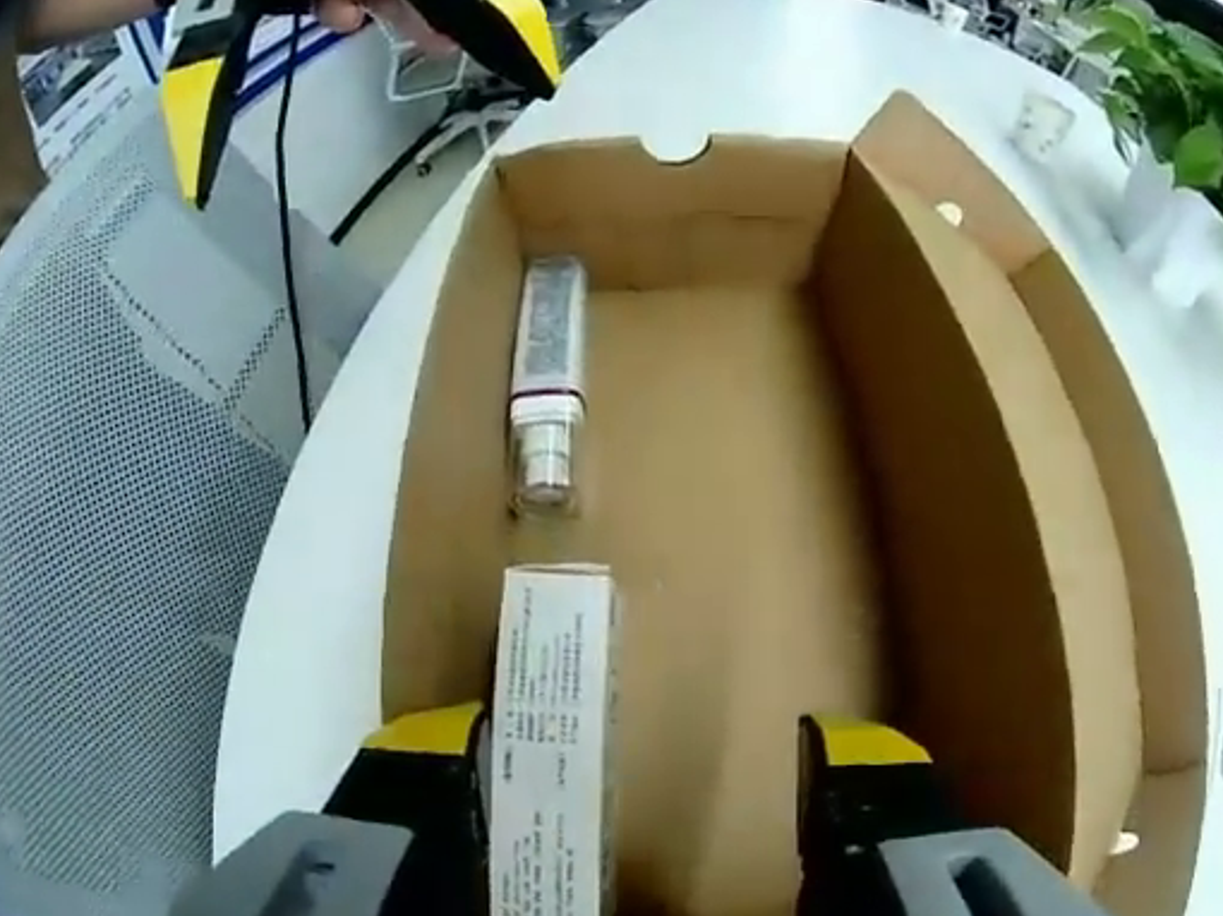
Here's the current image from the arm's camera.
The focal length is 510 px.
the bottle at pixel [547, 404] width estimate:
3cm
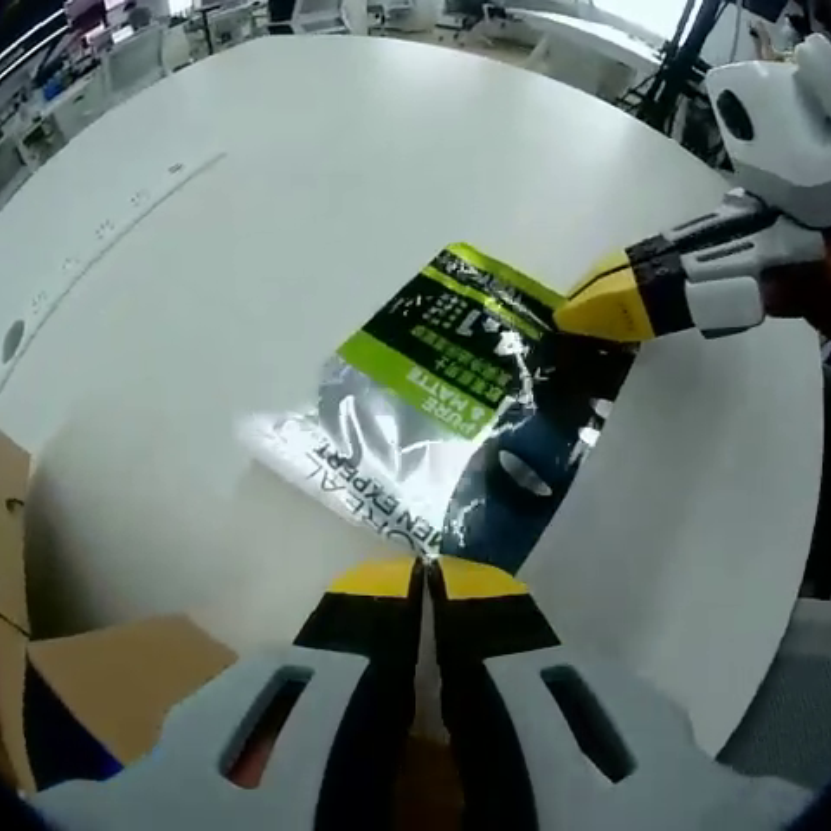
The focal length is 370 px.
the soft foil pouch at pixel [449, 428] width estimate:
11cm
